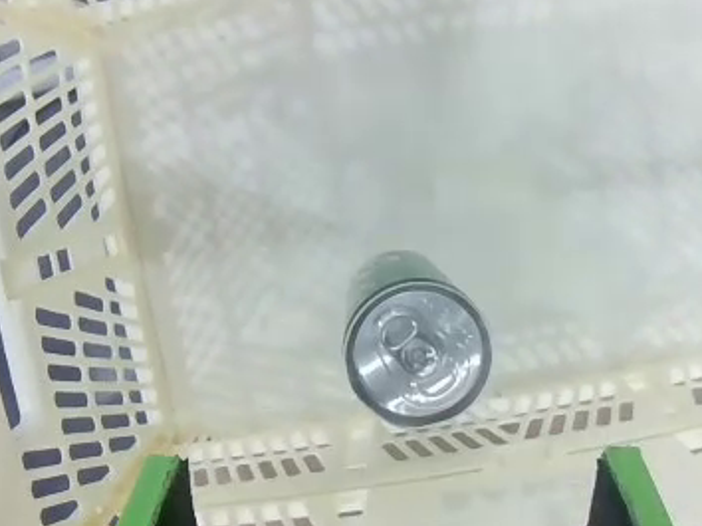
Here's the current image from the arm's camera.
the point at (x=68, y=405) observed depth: 11.0 inches.
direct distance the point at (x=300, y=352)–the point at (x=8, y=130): 7.4 inches.
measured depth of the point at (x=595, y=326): 14.5 inches.
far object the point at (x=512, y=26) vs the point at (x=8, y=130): The point at (x=512, y=26).
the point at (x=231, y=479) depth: 12.8 inches.
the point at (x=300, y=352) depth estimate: 14.9 inches.
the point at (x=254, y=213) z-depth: 14.6 inches.
